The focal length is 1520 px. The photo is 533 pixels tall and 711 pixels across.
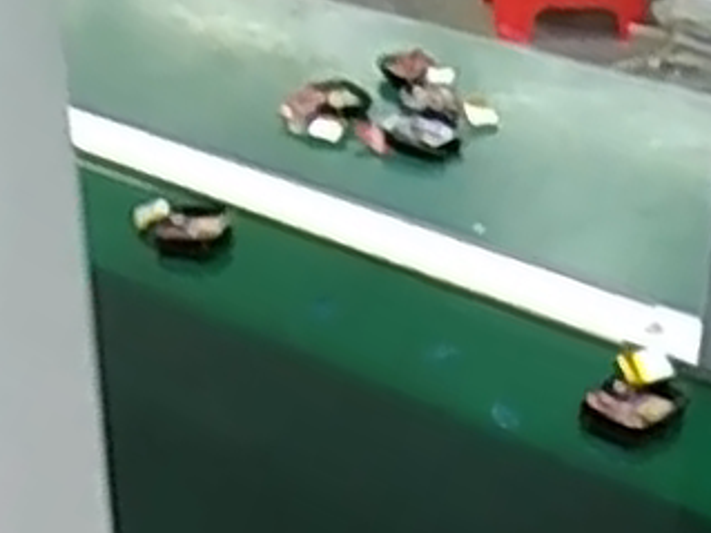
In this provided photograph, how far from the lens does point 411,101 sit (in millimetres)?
993

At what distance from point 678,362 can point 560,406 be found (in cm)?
5.9

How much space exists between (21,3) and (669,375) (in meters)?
0.47

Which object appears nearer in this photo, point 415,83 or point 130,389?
point 130,389

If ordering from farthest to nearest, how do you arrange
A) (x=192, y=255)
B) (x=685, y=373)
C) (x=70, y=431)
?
1. (x=192, y=255)
2. (x=685, y=373)
3. (x=70, y=431)

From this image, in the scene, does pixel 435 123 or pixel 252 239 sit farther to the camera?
pixel 435 123

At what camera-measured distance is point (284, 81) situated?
1041mm

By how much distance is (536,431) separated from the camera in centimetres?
67.3

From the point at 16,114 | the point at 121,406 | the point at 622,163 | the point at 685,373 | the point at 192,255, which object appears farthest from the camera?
the point at 622,163

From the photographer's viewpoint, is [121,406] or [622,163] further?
[622,163]

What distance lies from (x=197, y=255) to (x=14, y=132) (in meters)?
0.55

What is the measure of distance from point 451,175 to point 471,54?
224mm

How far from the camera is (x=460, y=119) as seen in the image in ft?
3.18

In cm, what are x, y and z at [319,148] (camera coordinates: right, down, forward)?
(-2.2, -7.4, 95.6)

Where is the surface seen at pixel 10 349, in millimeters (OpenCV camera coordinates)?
(-67, 16, 299)

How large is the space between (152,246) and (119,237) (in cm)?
2.2

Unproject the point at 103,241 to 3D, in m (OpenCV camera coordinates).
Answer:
(-0.131, -0.013, 0.806)

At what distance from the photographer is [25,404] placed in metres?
0.31

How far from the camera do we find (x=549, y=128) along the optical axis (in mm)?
968

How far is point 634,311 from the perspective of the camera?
0.74 meters

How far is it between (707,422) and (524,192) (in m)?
0.25

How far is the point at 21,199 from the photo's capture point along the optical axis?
0.947 feet

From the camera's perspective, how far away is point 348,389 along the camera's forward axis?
642 mm
